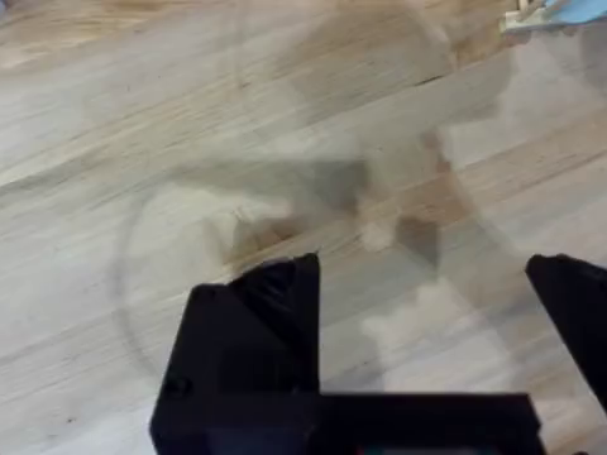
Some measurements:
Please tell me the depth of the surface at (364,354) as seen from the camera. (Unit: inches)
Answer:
17.4 inches, roughly.
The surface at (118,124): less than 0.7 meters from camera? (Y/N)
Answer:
Y
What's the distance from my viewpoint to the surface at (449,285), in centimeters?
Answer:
Roughly 44.7 centimeters from the viewpoint.
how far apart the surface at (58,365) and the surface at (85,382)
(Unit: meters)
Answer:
Approximately 0.027 meters.
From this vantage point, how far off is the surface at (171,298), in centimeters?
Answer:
Approximately 42.4 centimeters.
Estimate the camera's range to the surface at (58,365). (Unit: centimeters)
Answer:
Close to 41.7 centimeters.
